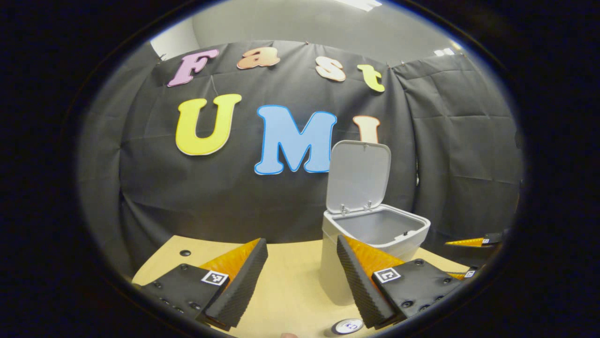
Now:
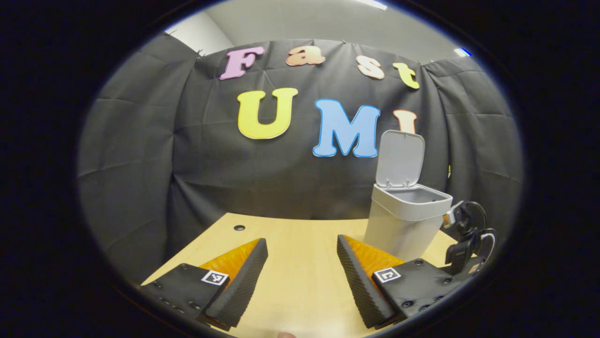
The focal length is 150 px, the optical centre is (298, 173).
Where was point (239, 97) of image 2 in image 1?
[180, 107]
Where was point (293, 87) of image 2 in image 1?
[238, 92]
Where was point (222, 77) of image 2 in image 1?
[170, 84]
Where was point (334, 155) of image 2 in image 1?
[280, 172]
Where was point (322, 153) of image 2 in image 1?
[265, 171]
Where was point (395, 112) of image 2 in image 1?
[355, 119]
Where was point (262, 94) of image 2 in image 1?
[204, 102]
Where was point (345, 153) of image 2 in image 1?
[294, 169]
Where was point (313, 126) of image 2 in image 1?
[256, 138]
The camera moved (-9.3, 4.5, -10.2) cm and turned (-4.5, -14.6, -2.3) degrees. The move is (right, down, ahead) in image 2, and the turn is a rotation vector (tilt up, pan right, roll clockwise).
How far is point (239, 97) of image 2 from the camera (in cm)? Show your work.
Match in image 1: (180, 107)
Lens distortion: too large to triangulate
Estimated depth ≈ 72.0 cm
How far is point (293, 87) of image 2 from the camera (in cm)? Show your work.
Match in image 1: (238, 92)
Lens distortion: too large to triangulate
Estimated depth ≈ 70.1 cm
